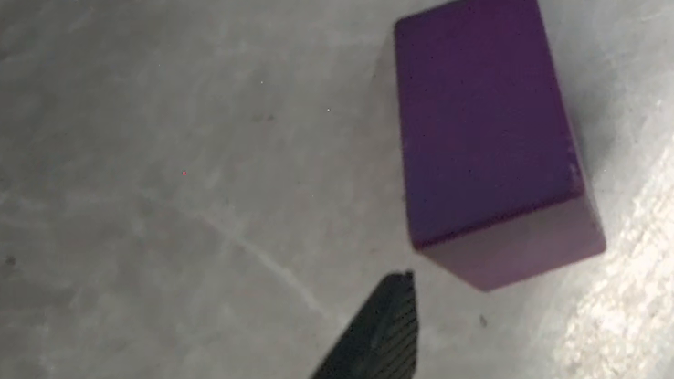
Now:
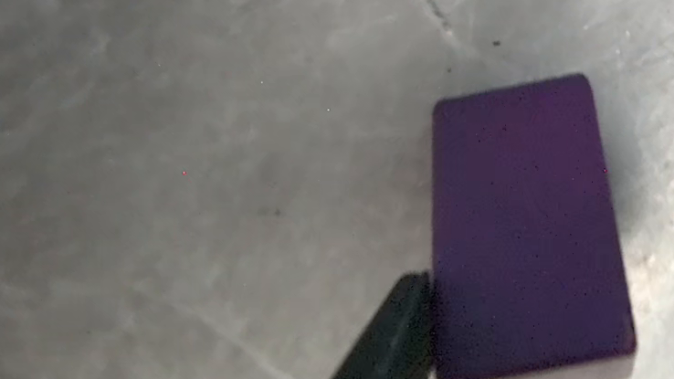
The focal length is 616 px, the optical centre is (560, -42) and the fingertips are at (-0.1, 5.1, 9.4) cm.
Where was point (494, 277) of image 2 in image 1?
[457, 159]
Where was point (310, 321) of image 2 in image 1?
[306, 218]
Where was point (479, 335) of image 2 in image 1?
[447, 204]
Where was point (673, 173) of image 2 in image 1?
[629, 63]
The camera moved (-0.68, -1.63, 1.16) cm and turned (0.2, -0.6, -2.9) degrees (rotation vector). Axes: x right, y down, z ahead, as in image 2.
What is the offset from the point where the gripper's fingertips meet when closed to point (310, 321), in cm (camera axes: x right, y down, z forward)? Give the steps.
In image 1: (306, 218)
Lens distortion: small
With the camera's turn undone = (306, 218) rotated by (-0.2, 0.6, 2.9) degrees = (300, 206)
Parallax in y = 206 − 321 = -115 px
Pixels from centre = 206 − (-42) = 248 px
Depth = (focal length × move down − pixels from centre × move ahead) ÷ parallax = (616 × (-1.63) − 248 × 1.16) ÷ (-115) = (-1004.08 − 287.68) ÷ (-115) = -1291.76 ÷ (-115) = 11.2 cm
Right of the camera ≈ -4.5 cm
Down from the camera ≈ 6.2 cm
Offset = (right, down, depth) − fingertips = (-4.5, 6.2, 11.2) − (-0.1, 5.1, 9.4) = (-4.4, 1.1, 1.8) cm
Between the fingers? maybe
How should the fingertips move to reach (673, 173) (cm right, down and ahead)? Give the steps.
In image 1: (629, 63)
Lens distortion: small
With the camera's turn undone = (629, 63) rotated by (-0.2, 0.6, 2.9) degrees = (630, 69)
Parallax in y = 69 − 173 = -104 px
Pixels from centre = 69 − (-42) = 111 px
Depth = (focal length × move down − pixels from centre × move ahead) ÷ parallax = (616 × (-1.63) − 111 × 1.16) ÷ (-104) = (-1004.08 − 128.76) ÷ (-104) = -1132.84 ÷ (-104) = 10.9 cm
Right of the camera ≈ 2.0 cm
Down from the camera ≈ 3.6 cm
Offset = (right, down, depth) − fingertips = (2.0, 3.6, 10.9) − (-0.1, 5.1, 9.4) = (2.1, -1.5, 1.5) cm
Between the fingers? no
